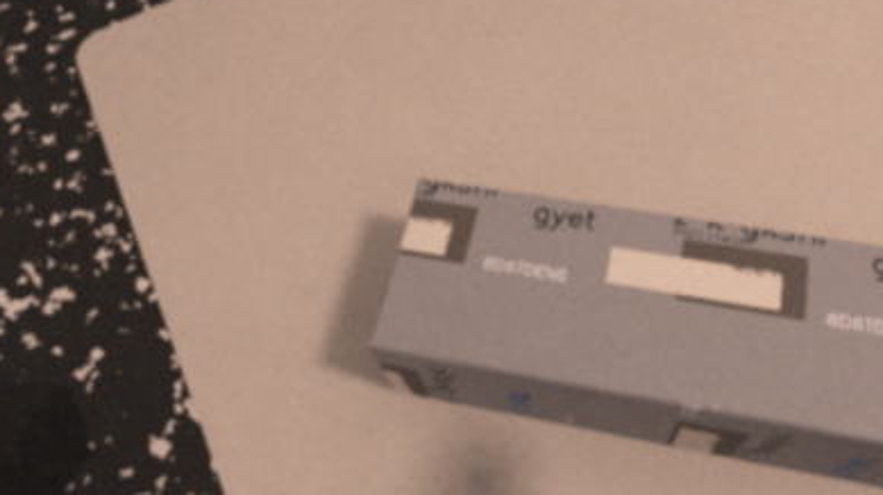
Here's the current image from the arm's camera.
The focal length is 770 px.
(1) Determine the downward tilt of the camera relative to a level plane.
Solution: 61°
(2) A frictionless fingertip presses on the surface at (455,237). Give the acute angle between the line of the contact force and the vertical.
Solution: 0°
